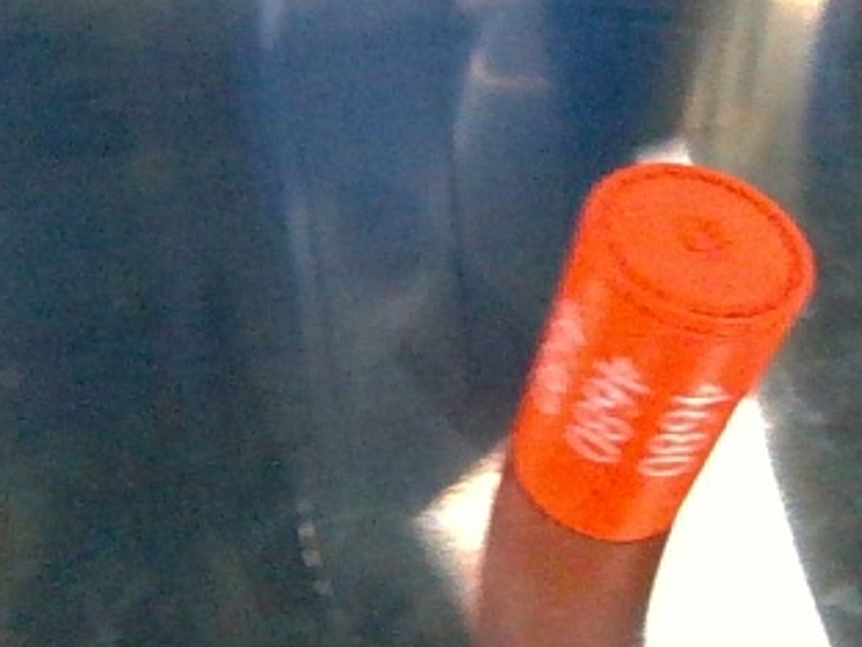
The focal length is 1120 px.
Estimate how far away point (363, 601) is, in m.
0.252
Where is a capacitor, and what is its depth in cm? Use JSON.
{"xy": [664, 352], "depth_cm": 22.4}
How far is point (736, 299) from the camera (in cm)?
22.1
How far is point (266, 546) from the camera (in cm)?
26.0
